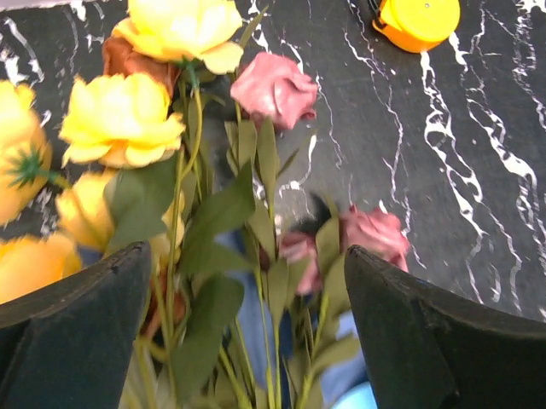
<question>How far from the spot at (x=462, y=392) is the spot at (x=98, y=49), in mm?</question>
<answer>255 millimetres</answer>
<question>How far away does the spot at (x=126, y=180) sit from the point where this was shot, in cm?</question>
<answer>15.8 centimetres</answer>
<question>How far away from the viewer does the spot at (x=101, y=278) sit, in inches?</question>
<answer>4.0 inches</answer>
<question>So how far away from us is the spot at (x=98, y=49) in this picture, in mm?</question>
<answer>229 millimetres</answer>
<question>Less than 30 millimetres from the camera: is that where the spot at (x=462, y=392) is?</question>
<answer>no</answer>
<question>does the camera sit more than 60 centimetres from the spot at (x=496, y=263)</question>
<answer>no</answer>
